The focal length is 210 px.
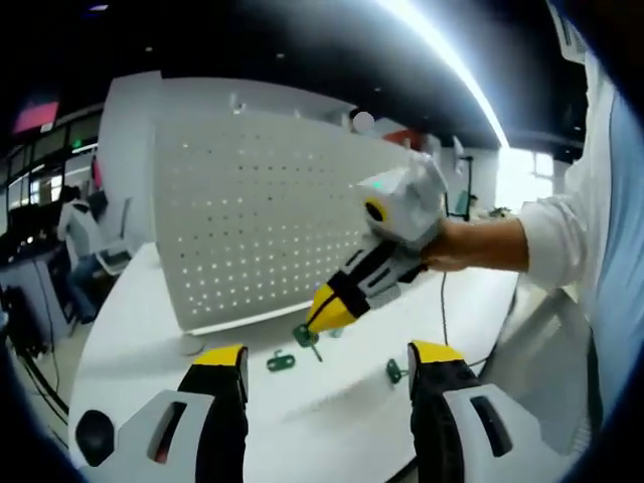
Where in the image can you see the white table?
(131,342)

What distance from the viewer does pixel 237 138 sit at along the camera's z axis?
284 millimetres

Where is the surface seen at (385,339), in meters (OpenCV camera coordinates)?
(0.110, 0.169, 0.349)

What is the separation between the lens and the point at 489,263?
202 mm

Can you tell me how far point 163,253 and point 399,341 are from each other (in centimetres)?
42.2

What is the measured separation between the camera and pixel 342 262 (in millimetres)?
482

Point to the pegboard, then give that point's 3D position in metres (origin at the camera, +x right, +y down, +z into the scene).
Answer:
(263,216), at (-0.104, -0.049, 0.347)

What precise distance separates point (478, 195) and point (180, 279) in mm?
5855

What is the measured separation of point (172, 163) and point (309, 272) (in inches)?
12.76

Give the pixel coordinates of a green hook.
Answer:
[306,334]

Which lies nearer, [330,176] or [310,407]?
[310,407]

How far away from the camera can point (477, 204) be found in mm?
4304

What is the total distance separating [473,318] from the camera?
1.271 feet

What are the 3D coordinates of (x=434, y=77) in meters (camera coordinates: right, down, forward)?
(1.493, -2.300, 1.956)

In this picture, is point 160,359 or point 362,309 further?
point 160,359

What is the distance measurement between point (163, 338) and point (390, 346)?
41.3 cm

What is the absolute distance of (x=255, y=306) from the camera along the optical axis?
0.38 metres

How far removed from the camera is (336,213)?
0.44 meters

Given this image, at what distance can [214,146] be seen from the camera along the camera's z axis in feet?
0.87

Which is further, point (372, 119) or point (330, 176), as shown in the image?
point (372, 119)
